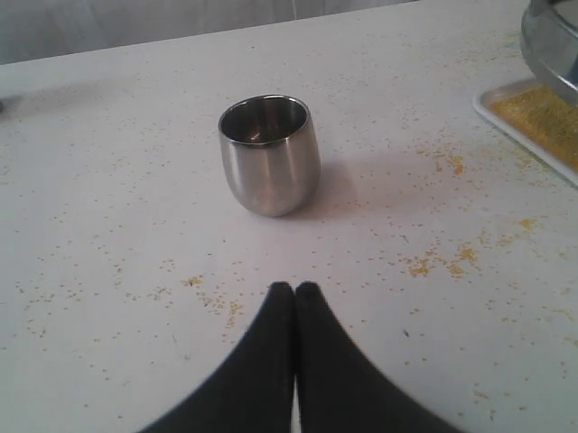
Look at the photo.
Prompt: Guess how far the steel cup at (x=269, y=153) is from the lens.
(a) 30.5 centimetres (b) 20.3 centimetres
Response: a

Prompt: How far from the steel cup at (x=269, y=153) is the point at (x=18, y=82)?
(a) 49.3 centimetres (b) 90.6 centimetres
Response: a

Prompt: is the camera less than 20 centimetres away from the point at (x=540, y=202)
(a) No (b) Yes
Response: a

